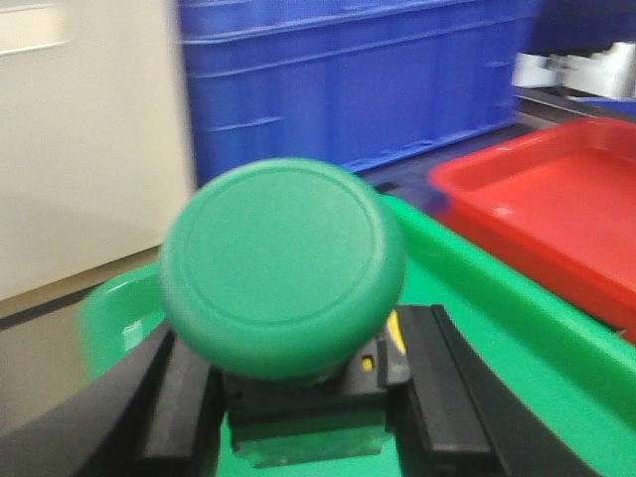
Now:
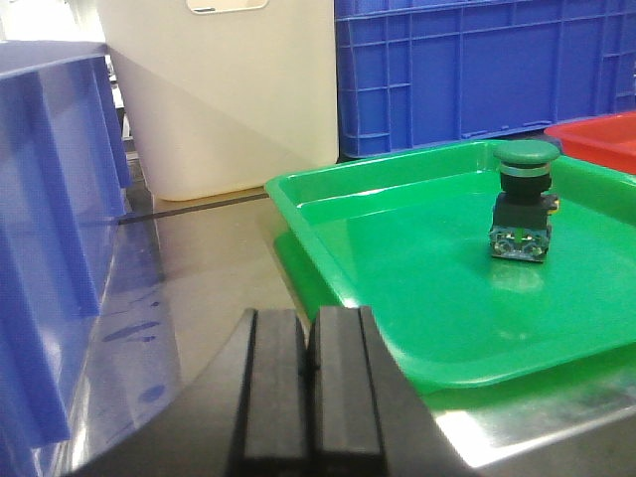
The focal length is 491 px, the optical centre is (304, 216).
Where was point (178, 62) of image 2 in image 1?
out of view
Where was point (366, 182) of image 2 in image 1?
hidden
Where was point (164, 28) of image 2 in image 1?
out of view
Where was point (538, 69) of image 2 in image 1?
[421, 86]
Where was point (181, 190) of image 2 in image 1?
out of view
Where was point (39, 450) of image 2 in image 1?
out of view
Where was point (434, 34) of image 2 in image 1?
[305, 56]
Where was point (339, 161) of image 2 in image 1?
hidden
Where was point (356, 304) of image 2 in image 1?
out of view
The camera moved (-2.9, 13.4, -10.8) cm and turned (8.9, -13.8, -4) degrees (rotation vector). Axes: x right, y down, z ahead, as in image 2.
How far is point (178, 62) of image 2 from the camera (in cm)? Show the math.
Match in image 1: out of view, so can't triangulate
Depth by eye ≈ 46.5 cm
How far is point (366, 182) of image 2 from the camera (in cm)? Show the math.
Match in image 1: hidden, so can't triangulate
Depth by eye ≈ 48.4 cm
